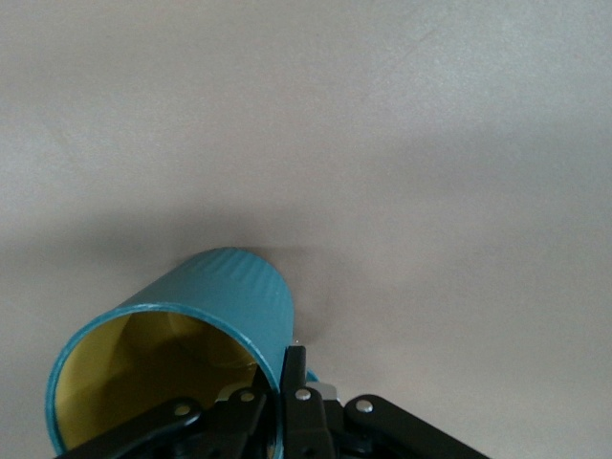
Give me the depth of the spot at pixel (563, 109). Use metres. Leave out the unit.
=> 0.191
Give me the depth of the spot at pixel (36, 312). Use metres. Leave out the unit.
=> 0.216
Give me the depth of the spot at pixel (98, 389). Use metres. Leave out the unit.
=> 0.149
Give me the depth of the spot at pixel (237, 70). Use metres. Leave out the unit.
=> 0.189
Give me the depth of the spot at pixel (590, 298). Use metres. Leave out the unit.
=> 0.213
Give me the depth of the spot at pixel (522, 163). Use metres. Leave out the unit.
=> 0.197
